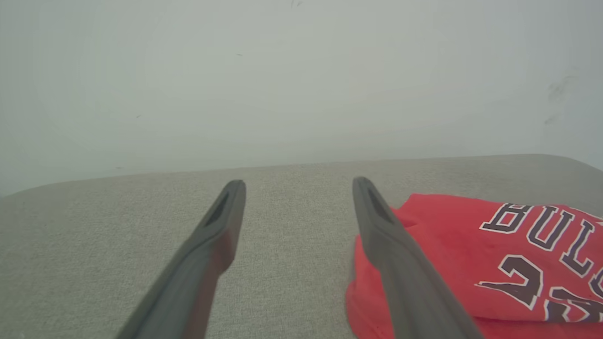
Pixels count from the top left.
What distance is there between the surface at <93, 280> and the surface at <360, 308> (inches)? 9.5 inches.
What depth does the camera see the surface at <22, 155> at (inches)? 21.3 inches.
So how far away from us is the surface at <360, 308> in this picture (inches)? 8.3 inches.
Depth of the surface at <130, 134> from the viewer (inches)? 21.8 inches.
Can you tell me whether the surface at <134, 165> or the surface at <366, 307> is closer to the camera? The surface at <366, 307>.
